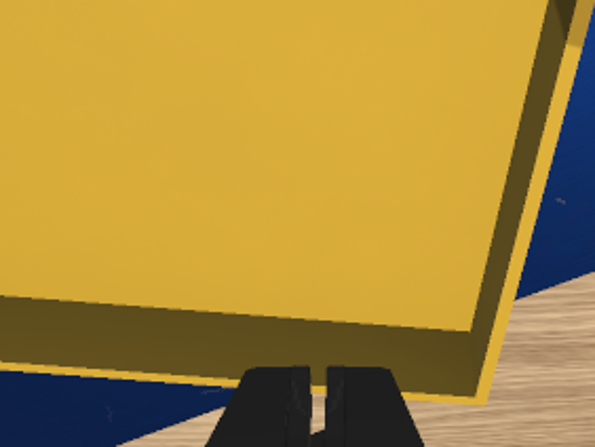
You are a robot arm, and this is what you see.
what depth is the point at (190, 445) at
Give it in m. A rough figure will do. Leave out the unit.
0.41
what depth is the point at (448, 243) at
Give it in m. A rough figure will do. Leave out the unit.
0.31
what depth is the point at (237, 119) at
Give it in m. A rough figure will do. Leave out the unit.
0.29
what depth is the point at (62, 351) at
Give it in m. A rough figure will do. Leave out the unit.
0.33
